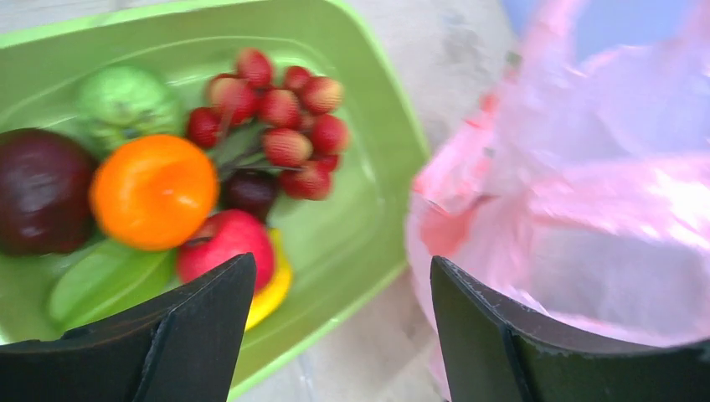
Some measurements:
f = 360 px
For the green tray at pixel (178, 37) to end up at the red fruit at pixel (285, 142), does it shift right or left?
Answer: Right.
To reach the red fruit at pixel (285, 142), which way would the orange fruit at pixel (154, 192) need to slide across the image, right or left?
Answer: Right.
Should the green tray at pixel (178, 37) go down or up in the frame in order to reach the red fruit at pixel (285, 142)?
Answer: Down.
